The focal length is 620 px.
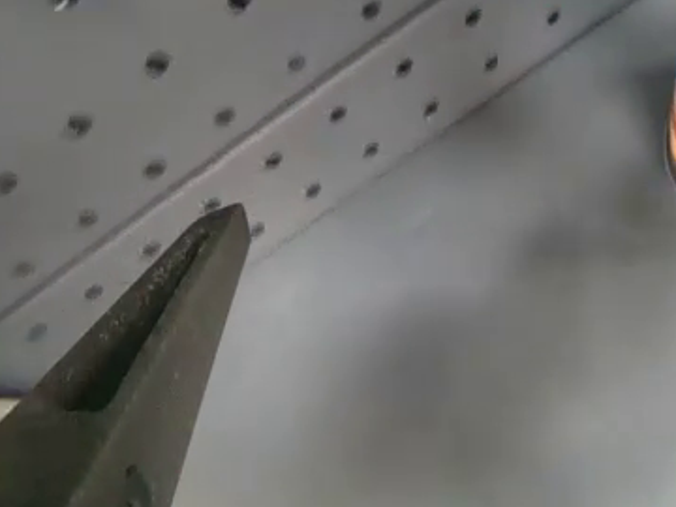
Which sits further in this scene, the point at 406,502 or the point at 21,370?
the point at 21,370

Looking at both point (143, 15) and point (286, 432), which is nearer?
point (143, 15)

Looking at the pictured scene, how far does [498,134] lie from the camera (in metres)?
0.213

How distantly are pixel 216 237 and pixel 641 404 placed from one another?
12.8cm

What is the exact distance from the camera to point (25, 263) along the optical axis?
19.5cm

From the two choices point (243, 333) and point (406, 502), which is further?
point (243, 333)

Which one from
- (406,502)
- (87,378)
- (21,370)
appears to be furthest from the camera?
(21,370)

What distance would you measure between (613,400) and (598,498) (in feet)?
0.092

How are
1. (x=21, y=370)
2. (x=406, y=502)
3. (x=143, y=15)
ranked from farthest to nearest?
1. (x=21, y=370)
2. (x=406, y=502)
3. (x=143, y=15)

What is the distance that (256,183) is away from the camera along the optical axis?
20.5 centimetres

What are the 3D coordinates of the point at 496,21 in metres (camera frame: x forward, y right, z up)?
(0.188, 0.050, 0.073)

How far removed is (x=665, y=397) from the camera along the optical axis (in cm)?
16.3

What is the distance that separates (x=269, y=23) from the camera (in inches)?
6.28

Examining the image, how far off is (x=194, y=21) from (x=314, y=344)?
0.114 m

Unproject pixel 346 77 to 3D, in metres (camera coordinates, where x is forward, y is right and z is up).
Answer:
(0.183, 0.003, 0.051)

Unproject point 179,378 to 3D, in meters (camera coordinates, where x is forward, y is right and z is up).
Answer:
(0.100, -0.024, -0.020)

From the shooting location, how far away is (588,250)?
18.9cm

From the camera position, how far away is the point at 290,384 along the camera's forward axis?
0.220m

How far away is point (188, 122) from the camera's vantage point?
6.92 inches

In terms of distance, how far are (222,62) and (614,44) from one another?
0.135 metres

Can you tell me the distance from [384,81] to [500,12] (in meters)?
0.042

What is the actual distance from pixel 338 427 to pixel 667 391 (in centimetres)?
10.5

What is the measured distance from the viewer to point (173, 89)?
0.165m
